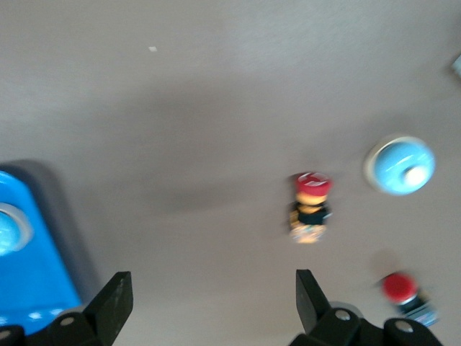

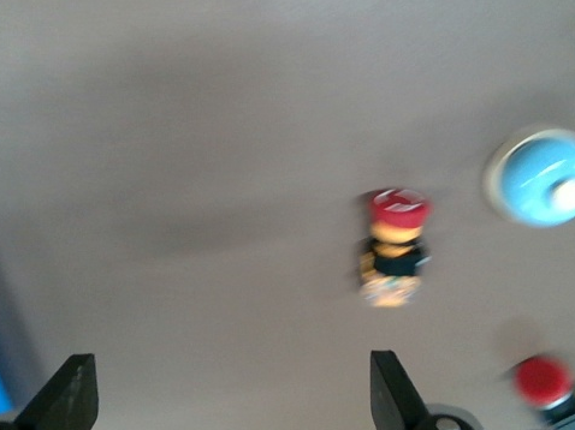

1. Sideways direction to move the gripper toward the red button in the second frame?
Right
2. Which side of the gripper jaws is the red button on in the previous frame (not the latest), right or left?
Right
